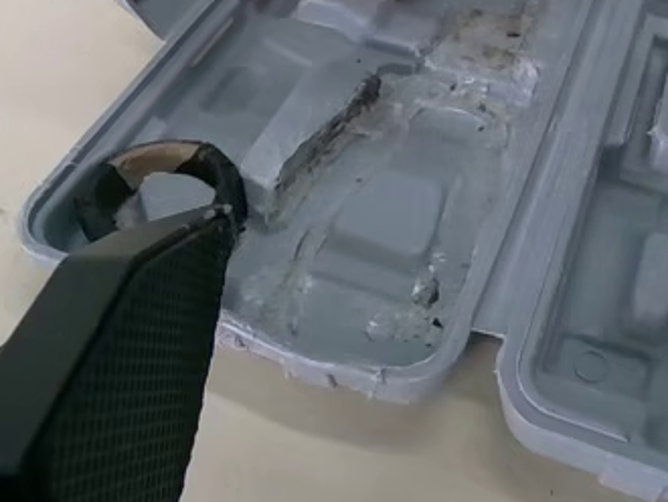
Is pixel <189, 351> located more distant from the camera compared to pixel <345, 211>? No
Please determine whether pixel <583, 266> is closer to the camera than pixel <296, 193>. Yes
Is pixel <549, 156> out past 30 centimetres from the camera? No
